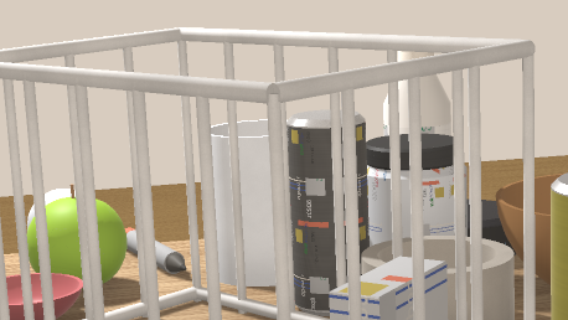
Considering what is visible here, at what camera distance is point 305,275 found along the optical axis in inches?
34.69

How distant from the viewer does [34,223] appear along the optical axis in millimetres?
957

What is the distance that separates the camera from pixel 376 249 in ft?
2.83

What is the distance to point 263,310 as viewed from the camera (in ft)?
2.88

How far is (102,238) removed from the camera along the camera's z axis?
0.95m

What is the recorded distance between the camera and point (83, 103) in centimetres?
67.0

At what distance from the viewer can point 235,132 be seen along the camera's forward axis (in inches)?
34.49

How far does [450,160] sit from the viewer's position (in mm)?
916
